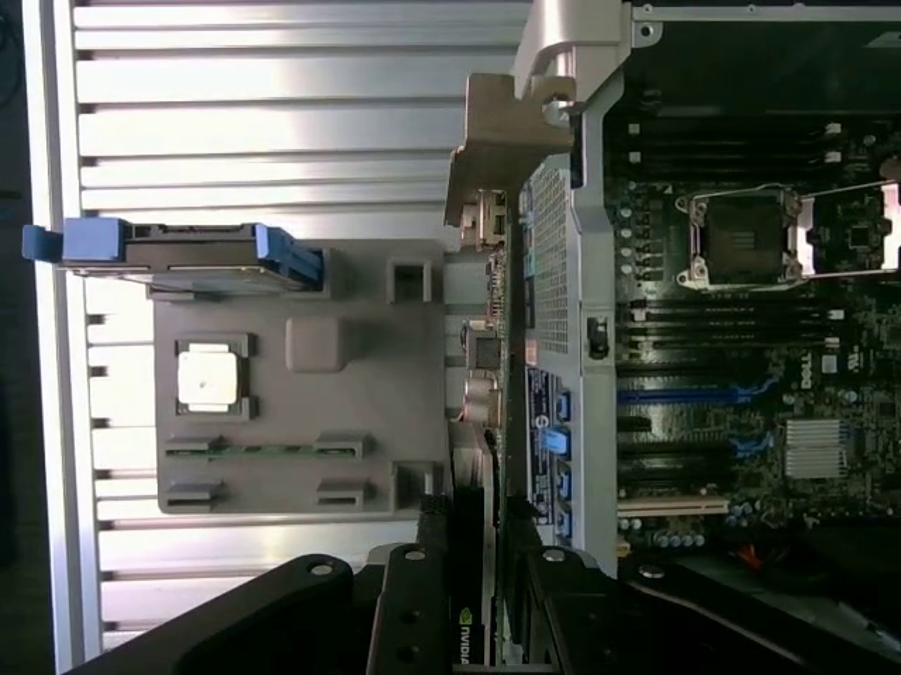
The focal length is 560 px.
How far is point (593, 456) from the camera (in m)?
0.263
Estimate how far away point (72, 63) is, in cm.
41.9
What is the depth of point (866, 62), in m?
0.322
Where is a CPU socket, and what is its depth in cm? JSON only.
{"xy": [742, 249], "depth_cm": 41.1}
